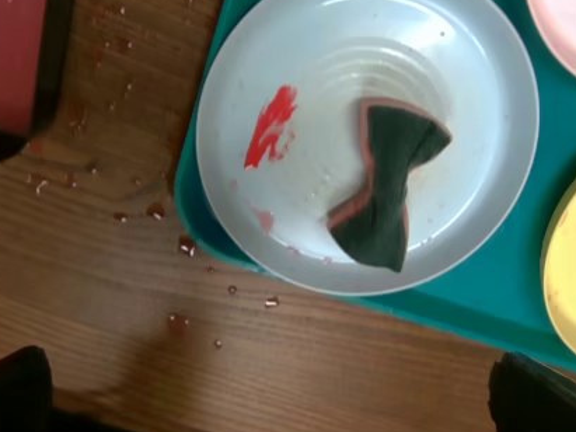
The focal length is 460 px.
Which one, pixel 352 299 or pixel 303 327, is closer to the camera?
pixel 352 299

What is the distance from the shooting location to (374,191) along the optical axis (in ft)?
0.84

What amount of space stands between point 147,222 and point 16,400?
21.5 cm

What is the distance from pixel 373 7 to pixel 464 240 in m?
0.15

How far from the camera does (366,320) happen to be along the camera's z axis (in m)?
0.32

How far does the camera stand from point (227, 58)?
0.797 feet

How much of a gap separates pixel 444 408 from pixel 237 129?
260 millimetres

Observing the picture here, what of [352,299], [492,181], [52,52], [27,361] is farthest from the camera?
[352,299]

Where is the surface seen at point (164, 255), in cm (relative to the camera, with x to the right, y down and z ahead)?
(-8.2, 2.6, 29.9)

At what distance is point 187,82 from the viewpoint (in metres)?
0.26

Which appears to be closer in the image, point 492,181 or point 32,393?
point 32,393

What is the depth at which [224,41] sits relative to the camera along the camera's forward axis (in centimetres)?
24.1

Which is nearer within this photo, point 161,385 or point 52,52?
point 52,52

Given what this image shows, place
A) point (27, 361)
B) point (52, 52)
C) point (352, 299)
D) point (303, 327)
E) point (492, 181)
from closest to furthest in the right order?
point (27, 361) → point (52, 52) → point (492, 181) → point (352, 299) → point (303, 327)

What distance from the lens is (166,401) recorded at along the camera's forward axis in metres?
0.34

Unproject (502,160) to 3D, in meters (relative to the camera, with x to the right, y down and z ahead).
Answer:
(0.125, -0.032, 0.270)

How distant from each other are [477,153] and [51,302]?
0.29 metres

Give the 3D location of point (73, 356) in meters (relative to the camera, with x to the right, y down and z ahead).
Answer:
(-0.156, 0.102, 0.325)

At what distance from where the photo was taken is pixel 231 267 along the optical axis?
0.995 feet

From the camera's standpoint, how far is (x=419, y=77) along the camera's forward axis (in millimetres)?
257

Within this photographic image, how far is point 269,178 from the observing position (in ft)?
0.91

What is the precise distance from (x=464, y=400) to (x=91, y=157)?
31.6 cm

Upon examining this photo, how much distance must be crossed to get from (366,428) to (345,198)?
191 millimetres
